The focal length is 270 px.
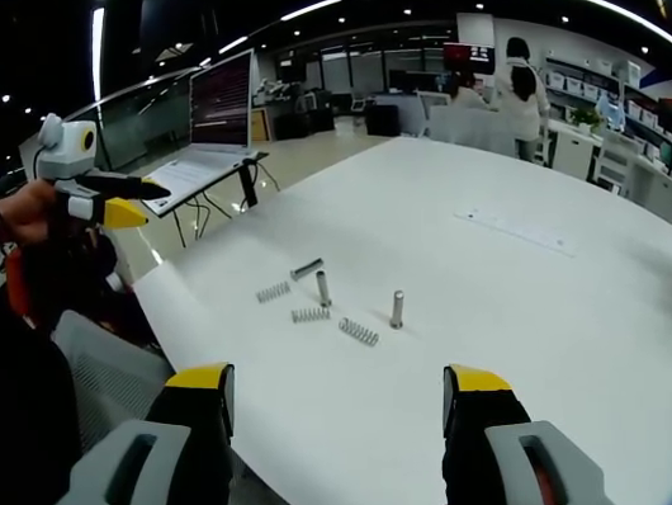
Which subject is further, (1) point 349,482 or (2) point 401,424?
(2) point 401,424

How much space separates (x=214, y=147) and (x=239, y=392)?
60.2 cm

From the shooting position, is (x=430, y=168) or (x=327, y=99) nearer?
(x=430, y=168)

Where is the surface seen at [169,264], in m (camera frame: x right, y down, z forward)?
(-0.365, 0.026, 0.508)

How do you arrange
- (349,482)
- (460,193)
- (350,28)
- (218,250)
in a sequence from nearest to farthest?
(349,482)
(218,250)
(460,193)
(350,28)

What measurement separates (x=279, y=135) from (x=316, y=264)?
4933 mm

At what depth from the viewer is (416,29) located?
3796 millimetres

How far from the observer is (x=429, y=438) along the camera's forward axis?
0.209 meters

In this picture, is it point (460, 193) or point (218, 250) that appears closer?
point (218, 250)

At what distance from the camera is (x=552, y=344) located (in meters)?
0.258

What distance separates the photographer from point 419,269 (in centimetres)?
41.5

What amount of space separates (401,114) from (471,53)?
6.408ft

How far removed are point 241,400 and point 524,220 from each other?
0.637 metres

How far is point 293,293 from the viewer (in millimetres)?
403

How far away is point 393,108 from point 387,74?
1189mm

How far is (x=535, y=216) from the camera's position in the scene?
1.667 feet

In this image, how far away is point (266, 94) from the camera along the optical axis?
468.0 cm

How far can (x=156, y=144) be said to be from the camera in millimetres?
4426

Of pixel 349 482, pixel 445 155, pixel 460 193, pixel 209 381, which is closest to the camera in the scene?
pixel 209 381

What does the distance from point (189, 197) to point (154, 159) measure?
5.677 meters

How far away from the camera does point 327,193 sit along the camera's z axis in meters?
0.685

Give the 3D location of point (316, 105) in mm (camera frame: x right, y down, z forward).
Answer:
(-386, -2934, 4809)

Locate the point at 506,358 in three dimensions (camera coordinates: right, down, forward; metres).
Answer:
(0.210, 0.130, 0.263)
